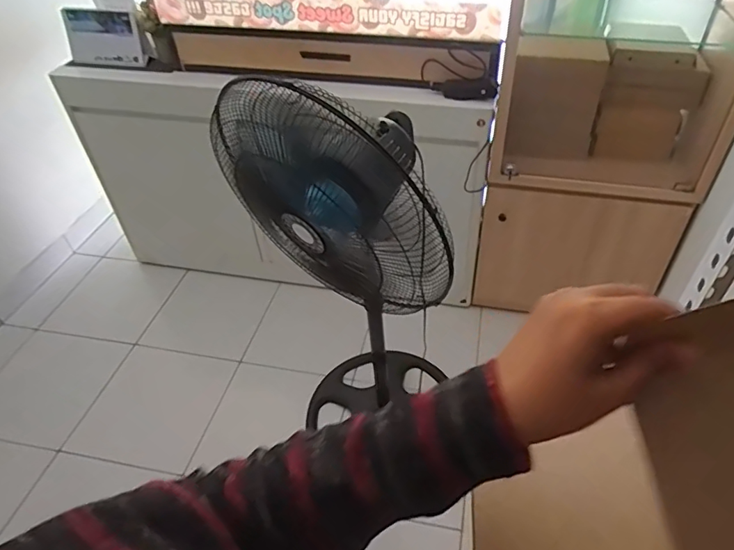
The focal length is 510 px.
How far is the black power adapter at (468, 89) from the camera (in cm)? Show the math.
Edges: (431, 88), (497, 85)
Actual size ~ 18.6 cm
Apparent size = sqrt((497 - 431)**2 + (88 - 85)**2) = 66 px
Depth = focal length * actual size / apparent size = 510 * 18.6 / 66 = 143.7 cm
